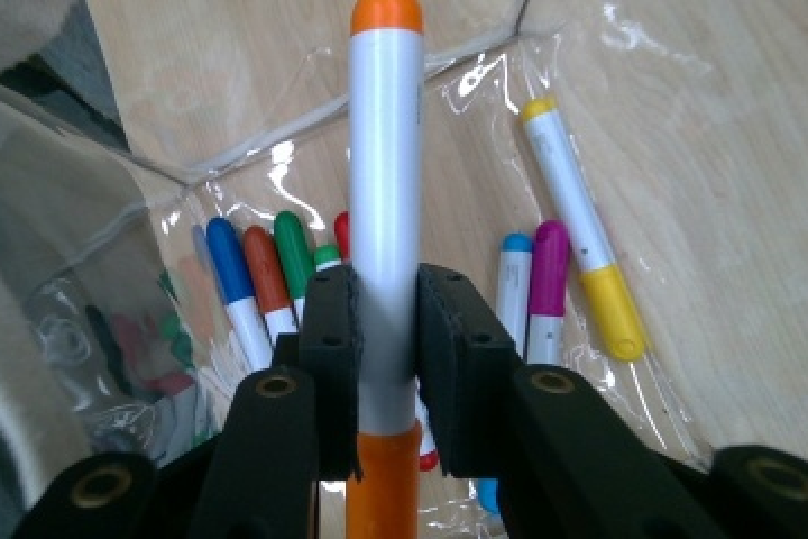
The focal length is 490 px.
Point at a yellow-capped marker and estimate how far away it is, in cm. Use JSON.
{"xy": [618, 324], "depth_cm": 22.7}
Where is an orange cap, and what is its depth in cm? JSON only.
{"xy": [261, 259], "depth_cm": 25.1}
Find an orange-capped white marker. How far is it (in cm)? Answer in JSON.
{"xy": [400, 48], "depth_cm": 9.2}
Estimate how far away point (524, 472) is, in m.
0.067
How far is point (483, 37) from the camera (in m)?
0.254
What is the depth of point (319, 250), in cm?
25.2
